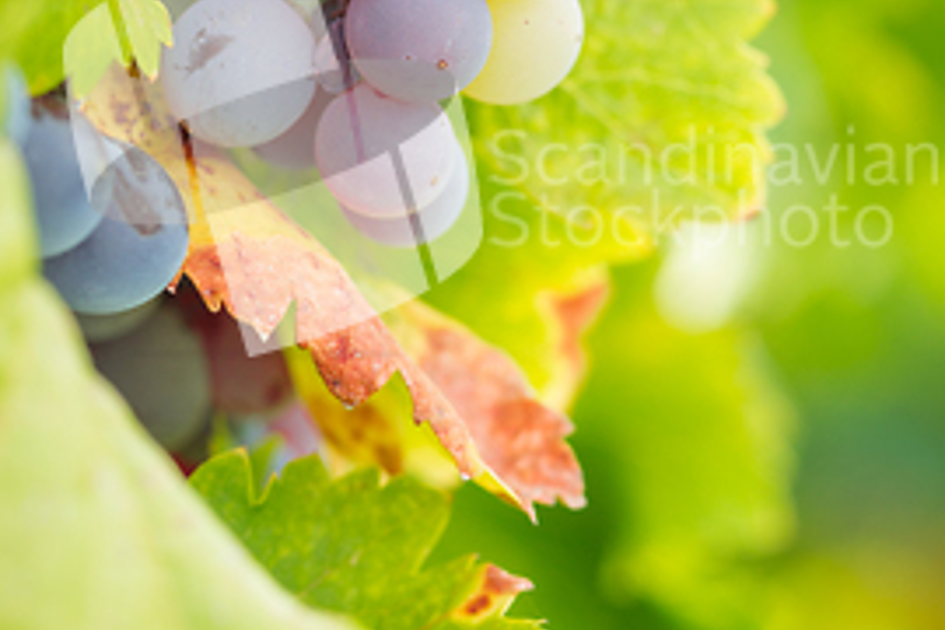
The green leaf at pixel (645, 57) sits 21 centimetres from the camera.
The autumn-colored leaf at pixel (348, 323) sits 17 centimetres from the camera.
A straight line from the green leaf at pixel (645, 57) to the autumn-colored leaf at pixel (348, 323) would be 5 centimetres long.
